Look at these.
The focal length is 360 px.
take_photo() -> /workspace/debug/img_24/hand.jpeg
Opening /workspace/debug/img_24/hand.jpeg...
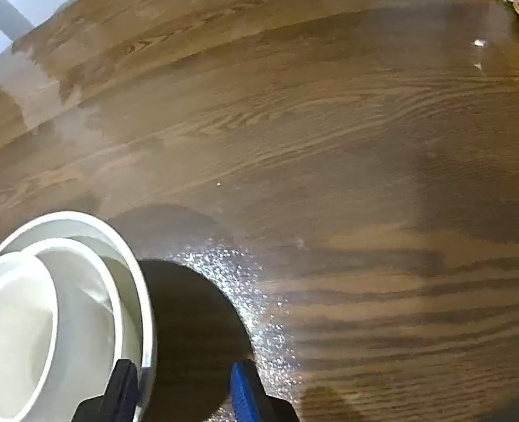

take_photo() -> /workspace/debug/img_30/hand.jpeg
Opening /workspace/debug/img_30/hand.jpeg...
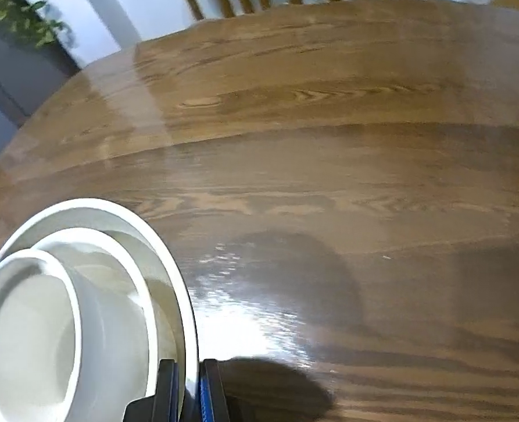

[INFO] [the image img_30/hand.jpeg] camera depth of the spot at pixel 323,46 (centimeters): 44
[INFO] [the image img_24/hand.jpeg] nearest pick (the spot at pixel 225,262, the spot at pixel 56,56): spot at pixel 225,262
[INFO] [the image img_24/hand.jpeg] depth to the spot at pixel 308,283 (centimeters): 17
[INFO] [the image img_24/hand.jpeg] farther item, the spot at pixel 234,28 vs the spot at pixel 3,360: spot at pixel 234,28
